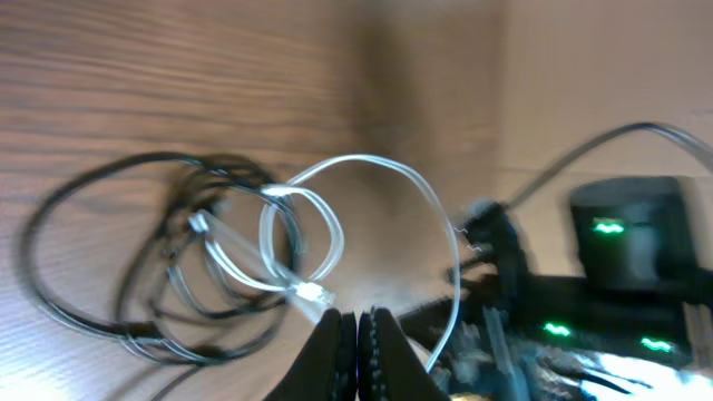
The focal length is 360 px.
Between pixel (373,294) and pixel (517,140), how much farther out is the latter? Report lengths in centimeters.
37.3

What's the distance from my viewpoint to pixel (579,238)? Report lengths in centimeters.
24.1

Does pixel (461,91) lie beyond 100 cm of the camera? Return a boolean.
false

